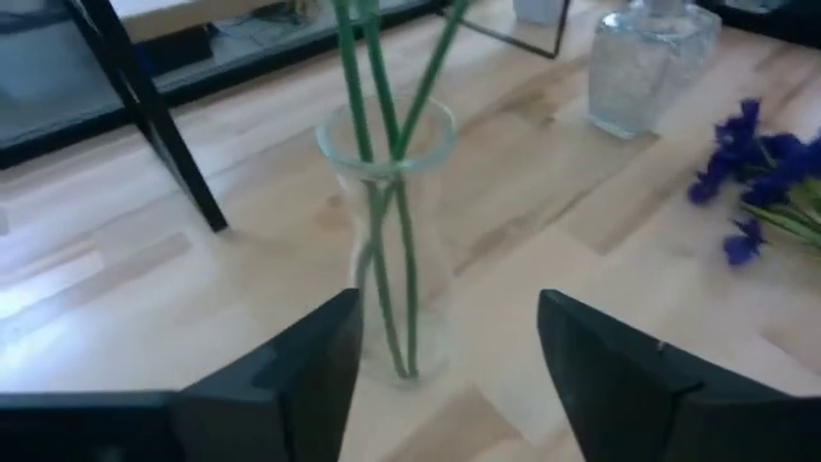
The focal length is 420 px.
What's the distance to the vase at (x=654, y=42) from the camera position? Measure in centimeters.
30.0 cm.
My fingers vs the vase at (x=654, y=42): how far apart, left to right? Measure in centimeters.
Right 16.4 cm.
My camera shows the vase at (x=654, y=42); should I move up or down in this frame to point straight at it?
Up.
